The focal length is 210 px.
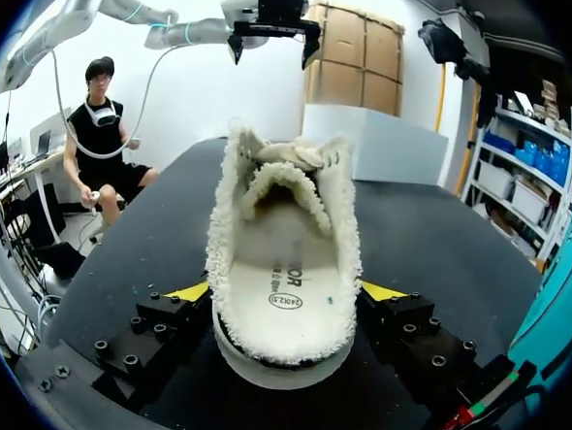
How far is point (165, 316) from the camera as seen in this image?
2.49 inches

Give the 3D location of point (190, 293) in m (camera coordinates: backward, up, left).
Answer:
(-0.089, -0.039, 0.048)

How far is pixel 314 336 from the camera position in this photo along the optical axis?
0.08 meters

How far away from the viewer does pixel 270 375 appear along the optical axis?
6.4 cm

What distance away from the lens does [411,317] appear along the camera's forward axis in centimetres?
6.3

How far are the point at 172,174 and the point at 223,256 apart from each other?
32.2 cm

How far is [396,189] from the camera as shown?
36.4 centimetres

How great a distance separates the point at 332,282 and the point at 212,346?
80mm

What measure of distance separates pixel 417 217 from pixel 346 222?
228 mm

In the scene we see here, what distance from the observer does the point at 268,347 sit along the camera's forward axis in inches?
2.76

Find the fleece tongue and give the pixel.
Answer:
(281,176)

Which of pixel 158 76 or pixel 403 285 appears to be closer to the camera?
pixel 403 285

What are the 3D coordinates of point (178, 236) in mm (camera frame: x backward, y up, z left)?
(-184, -21, 106)

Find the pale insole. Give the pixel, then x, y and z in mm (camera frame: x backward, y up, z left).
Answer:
(286, 292), at (-101, -40, 0)

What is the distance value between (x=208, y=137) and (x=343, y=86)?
1073 millimetres

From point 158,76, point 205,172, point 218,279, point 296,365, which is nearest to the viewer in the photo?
point 296,365

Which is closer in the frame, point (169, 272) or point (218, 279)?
point (218, 279)

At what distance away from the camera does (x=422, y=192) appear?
0.38 metres

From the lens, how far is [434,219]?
0.869ft
